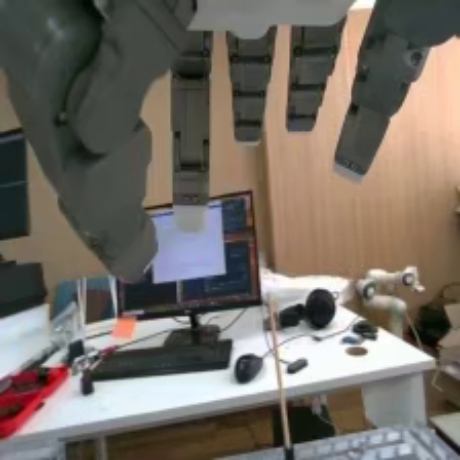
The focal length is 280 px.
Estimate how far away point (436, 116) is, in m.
2.71
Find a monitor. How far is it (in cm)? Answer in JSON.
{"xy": [239, 286], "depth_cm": 101.0}
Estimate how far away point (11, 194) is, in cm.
106.3
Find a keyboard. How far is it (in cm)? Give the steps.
Position in the image: (204, 356)
Edges: (96, 367), (229, 354)
Size in pixels = √((229 − 96)² + (367 − 354)²) = 134 px
Real size ≈ 41.8 cm
Depth = focal length × real size ÷ size in pixels = 280 × 41.8 ÷ 134 = 87.3 cm
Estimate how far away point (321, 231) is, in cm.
253.8
